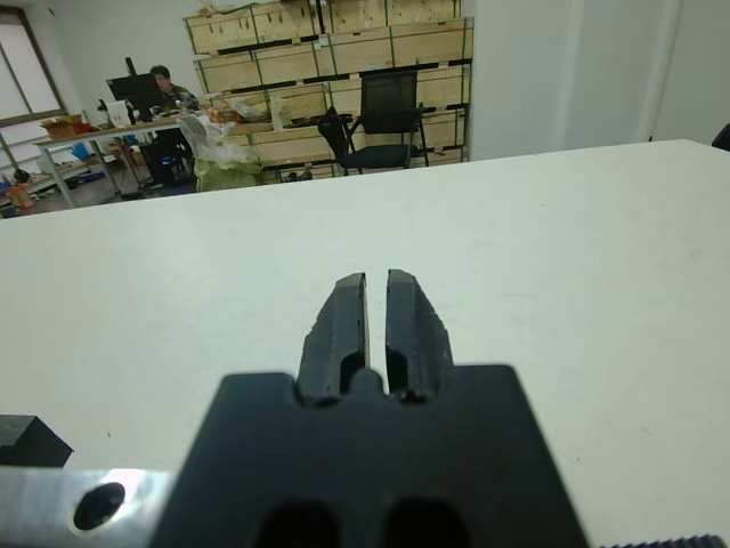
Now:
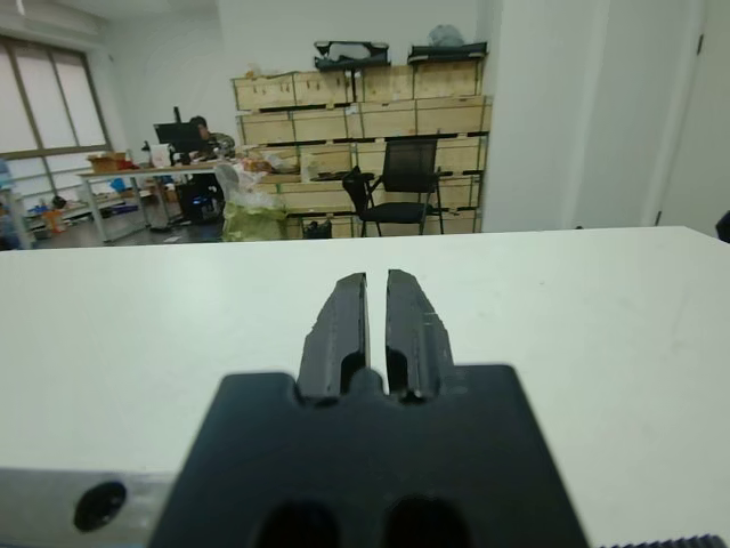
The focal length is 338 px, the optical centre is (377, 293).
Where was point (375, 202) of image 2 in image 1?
[356, 147]
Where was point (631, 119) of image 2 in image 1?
[621, 35]
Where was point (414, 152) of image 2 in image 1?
[393, 87]
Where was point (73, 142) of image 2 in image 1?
[25, 109]
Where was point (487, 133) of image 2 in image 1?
[470, 60]
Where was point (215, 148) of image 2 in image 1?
[176, 101]
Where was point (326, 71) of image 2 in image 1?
[288, 1]
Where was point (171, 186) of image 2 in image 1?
[136, 148]
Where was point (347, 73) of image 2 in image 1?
[311, 1]
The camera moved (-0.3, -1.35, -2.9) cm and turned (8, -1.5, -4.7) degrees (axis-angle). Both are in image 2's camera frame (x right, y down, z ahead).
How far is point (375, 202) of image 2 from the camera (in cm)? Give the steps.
Match in image 1: (356, 147)
Lens distortion: small
Without the rotation = (356, 147) rotated by (-8, 1.5, 4.7) degrees = (375, 199)
Disparity in y = 199 - 202 = -3 px, too small to triangulate
Depth: about 259.0 cm
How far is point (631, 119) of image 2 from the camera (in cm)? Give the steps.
Match in image 1: (621, 35)
Lens distortion: too large to triangulate
Depth: about 211.4 cm
